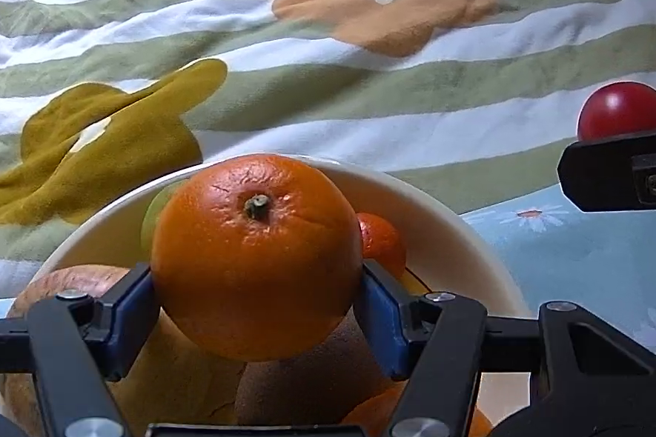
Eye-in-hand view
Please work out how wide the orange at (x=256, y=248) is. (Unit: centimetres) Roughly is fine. Roughly 5cm.
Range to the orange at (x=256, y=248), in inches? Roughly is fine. 5in.
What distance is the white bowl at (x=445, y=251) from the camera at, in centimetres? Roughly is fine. 21cm from the camera.
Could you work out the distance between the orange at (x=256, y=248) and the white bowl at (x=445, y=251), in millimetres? Roughly 114mm in a straight line.
